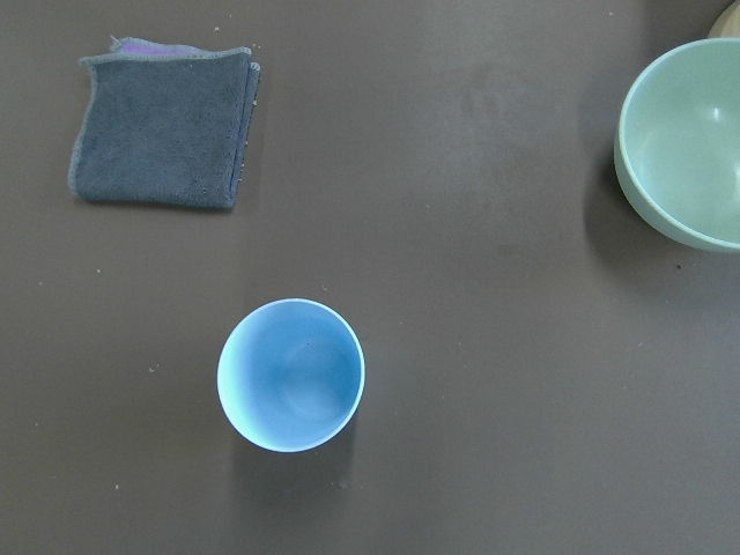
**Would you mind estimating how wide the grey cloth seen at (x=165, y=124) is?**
Around 125mm

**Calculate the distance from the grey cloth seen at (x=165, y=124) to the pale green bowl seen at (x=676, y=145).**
Around 359mm

